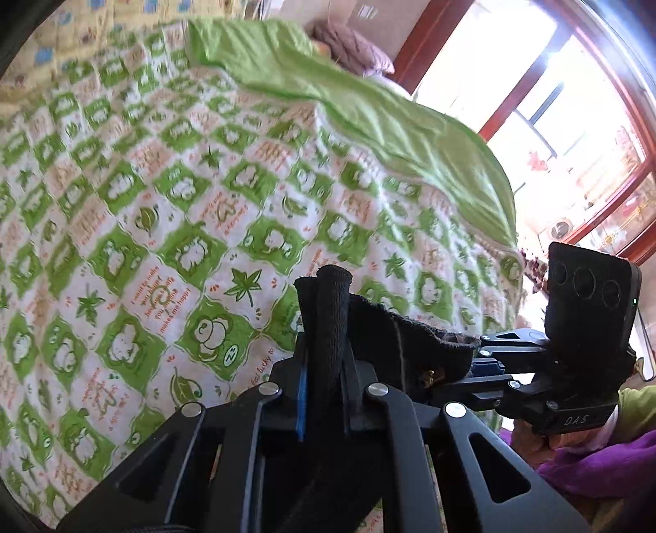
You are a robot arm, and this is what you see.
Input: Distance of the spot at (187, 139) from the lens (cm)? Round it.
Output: About 19cm
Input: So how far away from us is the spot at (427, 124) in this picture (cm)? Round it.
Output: About 38cm
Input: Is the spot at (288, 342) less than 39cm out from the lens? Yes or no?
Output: Yes
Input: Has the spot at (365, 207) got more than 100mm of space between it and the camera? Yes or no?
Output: Yes
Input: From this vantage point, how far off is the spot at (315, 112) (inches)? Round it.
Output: About 10in
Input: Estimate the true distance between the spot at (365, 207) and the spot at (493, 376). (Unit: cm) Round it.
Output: About 18cm
